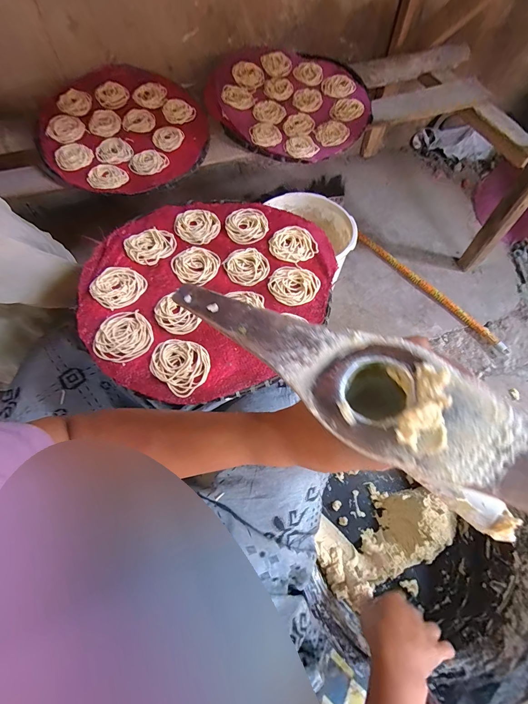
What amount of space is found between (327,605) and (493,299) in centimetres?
93.0

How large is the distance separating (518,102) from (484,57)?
0.33 meters

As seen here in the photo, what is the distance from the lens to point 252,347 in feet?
0.65

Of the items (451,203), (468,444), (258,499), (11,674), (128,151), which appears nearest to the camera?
(468,444)

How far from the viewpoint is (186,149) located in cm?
73.4

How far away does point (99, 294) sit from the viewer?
0.44m

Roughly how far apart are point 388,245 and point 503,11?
0.81 meters

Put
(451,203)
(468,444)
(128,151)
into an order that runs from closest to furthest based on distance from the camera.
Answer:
(468,444) < (128,151) < (451,203)

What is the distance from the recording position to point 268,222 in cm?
52.6

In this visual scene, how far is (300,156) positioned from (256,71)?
0.28 meters

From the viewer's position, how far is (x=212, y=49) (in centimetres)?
94.6

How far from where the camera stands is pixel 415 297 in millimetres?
954

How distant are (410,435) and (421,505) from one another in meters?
0.57

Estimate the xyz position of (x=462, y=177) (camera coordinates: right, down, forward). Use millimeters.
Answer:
(753, -663, 1220)

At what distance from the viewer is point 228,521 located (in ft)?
1.28

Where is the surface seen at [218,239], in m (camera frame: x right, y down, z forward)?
(-0.072, -0.178, 0.510)

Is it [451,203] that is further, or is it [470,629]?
[451,203]

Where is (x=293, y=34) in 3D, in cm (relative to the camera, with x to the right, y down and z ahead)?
(8.7, -94.6, 95.6)

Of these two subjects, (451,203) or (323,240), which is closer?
(323,240)

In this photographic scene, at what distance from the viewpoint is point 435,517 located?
0.59 m

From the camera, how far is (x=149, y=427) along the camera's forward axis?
0.926 feet

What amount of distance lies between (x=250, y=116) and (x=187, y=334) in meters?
0.66

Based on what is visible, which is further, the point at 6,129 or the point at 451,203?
the point at 451,203
